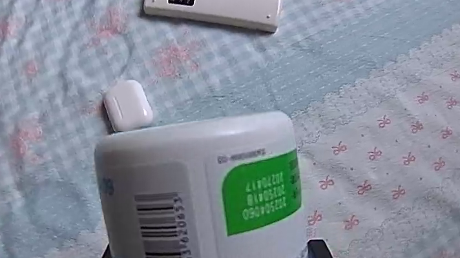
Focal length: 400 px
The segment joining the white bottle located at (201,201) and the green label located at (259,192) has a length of 12 mm.
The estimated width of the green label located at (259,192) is 13 mm.
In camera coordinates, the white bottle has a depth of 76 mm.
